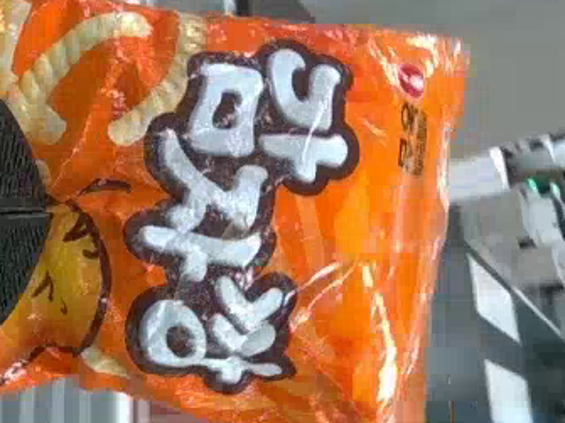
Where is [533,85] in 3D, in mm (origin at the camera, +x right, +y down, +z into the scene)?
(687, -347, 1827)

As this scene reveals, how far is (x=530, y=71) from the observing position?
1778 millimetres

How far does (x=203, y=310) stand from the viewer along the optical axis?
179 mm

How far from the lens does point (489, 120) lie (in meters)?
1.999

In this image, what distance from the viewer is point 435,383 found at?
4222mm

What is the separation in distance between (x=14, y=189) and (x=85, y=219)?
0.077 ft

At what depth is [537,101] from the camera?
1.906m

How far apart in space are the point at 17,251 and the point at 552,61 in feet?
5.884

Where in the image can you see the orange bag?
(226, 214)

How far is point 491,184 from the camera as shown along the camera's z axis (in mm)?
2495

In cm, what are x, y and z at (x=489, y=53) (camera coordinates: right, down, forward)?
(52.8, -40.5, 170.0)

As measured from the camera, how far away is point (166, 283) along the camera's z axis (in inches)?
7.02

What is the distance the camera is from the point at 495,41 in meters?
1.658
